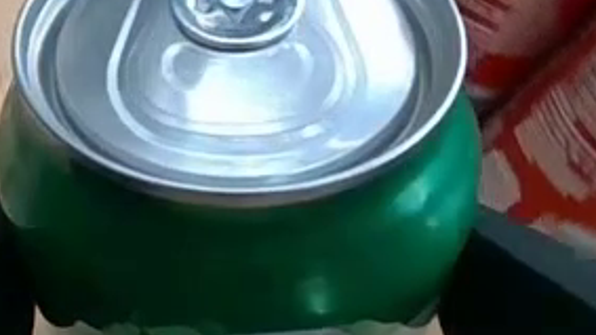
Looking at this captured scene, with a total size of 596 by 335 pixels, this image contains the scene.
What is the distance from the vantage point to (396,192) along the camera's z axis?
2.88 inches

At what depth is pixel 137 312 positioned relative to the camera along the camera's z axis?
0.236 feet

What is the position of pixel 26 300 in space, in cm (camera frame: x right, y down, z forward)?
(-3.6, 1.8, 8.7)

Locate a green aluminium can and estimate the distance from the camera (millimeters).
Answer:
[239,171], 66 millimeters

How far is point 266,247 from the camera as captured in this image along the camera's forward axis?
0.069 m

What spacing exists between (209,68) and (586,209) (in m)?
0.172

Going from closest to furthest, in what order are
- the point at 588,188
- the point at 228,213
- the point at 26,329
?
the point at 228,213
the point at 26,329
the point at 588,188

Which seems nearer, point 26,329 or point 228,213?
point 228,213

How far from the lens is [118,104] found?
0.069m

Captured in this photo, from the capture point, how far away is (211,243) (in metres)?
0.068

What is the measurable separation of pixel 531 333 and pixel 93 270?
1.95 inches

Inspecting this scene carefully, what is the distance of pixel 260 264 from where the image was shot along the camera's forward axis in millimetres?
70

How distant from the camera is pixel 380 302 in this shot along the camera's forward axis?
77mm

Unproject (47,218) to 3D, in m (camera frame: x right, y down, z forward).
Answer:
(-0.027, 0.006, 0.071)

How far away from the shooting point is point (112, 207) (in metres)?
0.068

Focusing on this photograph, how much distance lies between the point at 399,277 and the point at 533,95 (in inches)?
6.39

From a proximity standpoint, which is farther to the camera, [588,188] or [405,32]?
[588,188]
